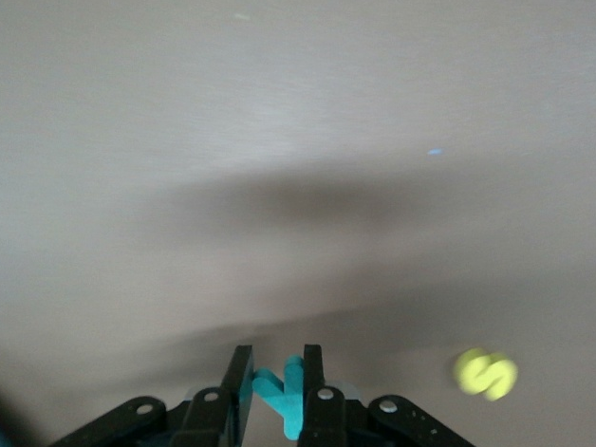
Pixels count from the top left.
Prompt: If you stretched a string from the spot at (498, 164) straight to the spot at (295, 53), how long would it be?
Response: ~104 millimetres

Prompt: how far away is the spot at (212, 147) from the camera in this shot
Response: ~166 millimetres

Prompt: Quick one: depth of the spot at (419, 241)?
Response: ~172 millimetres

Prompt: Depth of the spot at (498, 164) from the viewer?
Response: ~166 millimetres

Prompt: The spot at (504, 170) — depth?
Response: ~166 millimetres

